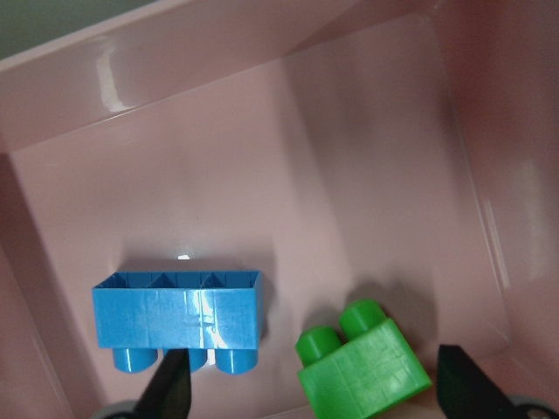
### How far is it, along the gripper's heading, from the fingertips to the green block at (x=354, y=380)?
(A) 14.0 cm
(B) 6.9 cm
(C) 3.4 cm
B

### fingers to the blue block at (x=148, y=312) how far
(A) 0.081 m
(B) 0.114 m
B

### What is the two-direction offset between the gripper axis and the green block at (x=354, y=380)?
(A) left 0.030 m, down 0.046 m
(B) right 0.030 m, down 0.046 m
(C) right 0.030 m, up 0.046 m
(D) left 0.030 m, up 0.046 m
B

